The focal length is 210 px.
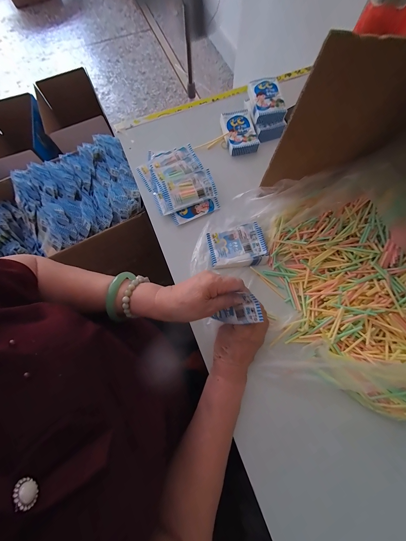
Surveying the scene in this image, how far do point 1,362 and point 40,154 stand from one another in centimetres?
89.7

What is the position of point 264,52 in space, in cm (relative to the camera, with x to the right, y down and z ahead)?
(28.3, -101.0, 99.0)

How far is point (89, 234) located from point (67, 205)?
0.105 m

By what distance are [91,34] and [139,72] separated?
2.375 feet

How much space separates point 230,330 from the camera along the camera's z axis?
334 millimetres

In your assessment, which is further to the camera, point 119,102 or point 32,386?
point 119,102

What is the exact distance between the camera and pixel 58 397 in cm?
19.2

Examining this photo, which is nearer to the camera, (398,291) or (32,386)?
(32,386)

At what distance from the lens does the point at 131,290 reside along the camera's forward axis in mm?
302

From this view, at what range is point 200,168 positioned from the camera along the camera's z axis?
456mm

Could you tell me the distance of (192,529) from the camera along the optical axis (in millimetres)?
258

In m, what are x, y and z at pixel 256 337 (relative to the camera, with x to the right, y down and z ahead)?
(0.080, 0.100, 0.318)

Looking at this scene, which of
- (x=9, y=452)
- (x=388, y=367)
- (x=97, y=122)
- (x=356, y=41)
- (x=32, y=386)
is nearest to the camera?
(x=9, y=452)

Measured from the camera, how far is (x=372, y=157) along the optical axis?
13.79 inches

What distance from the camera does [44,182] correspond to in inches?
23.10

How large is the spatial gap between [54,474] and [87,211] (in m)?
0.546

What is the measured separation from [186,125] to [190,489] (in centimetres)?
74.2

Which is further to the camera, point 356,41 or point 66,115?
point 66,115

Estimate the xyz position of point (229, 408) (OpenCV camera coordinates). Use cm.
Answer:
(3.9, 20.5, 31.7)

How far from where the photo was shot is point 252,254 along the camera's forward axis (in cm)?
41.3

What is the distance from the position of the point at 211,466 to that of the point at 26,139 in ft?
4.758

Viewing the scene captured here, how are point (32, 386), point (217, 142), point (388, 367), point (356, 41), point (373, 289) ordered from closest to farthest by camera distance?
point (32, 386) → point (356, 41) → point (388, 367) → point (373, 289) → point (217, 142)

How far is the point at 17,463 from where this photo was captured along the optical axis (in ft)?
0.521
